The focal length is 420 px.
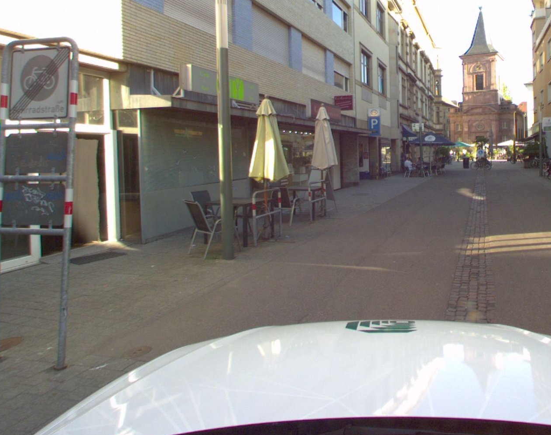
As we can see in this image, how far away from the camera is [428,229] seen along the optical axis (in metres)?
8.37

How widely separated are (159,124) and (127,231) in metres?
2.07

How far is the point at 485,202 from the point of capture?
1292 cm

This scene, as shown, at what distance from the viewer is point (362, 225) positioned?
9.28 meters

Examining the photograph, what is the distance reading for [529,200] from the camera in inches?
482

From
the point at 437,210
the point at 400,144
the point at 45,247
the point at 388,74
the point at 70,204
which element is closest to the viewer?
the point at 70,204

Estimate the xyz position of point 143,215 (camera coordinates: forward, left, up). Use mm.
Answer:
(8519, 2280, 74)

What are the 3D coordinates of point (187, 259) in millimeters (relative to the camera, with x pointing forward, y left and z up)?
(7154, 1265, -607)

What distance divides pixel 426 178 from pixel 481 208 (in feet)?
45.3

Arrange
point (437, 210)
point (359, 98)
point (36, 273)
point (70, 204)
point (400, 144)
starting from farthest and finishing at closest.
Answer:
1. point (400, 144)
2. point (359, 98)
3. point (437, 210)
4. point (36, 273)
5. point (70, 204)

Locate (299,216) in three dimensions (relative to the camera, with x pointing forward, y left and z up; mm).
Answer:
(10934, -667, 29)

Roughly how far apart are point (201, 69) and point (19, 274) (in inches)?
171

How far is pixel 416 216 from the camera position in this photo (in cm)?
999

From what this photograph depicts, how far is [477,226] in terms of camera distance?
28.5 ft

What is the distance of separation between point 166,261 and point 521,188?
15.4 m

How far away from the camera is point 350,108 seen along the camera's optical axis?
16.9 m

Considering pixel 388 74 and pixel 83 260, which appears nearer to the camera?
pixel 83 260

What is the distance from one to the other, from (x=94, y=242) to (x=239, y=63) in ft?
17.4

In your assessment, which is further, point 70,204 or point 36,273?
point 36,273

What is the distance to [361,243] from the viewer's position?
7.38 metres

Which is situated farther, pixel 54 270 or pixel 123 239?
pixel 123 239

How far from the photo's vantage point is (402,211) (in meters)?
11.1

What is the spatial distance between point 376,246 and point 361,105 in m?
15.7
